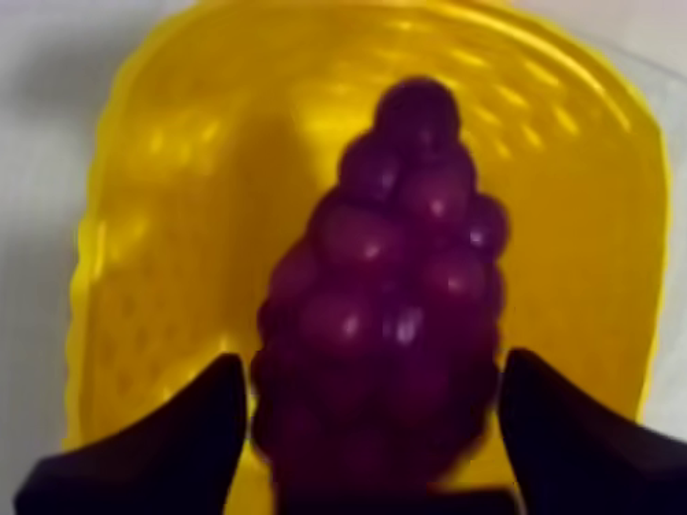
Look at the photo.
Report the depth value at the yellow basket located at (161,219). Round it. ~19 cm
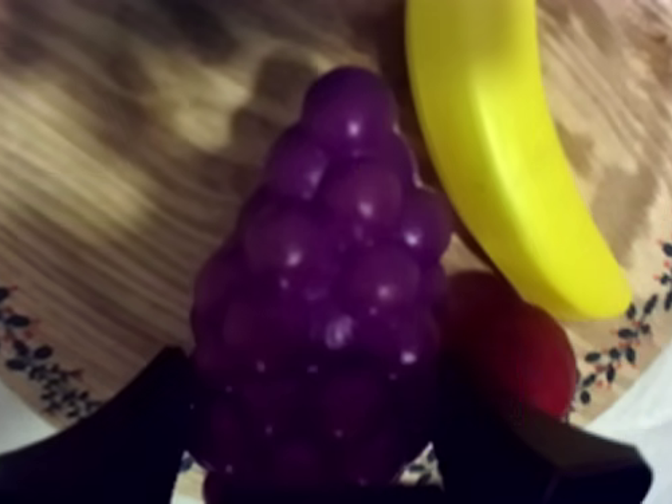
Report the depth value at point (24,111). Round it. ~14 cm
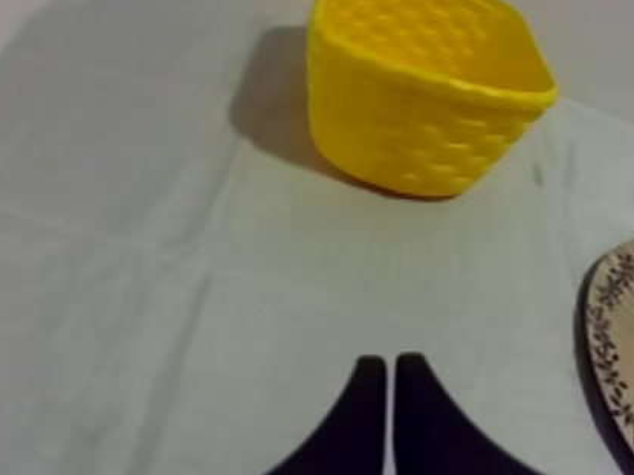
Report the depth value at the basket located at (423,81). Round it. ~37 cm
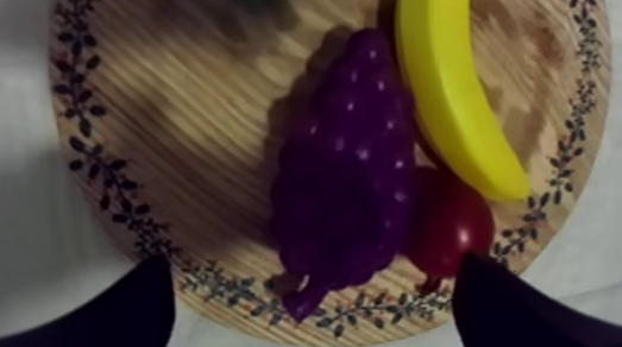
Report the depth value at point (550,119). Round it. ~25 cm
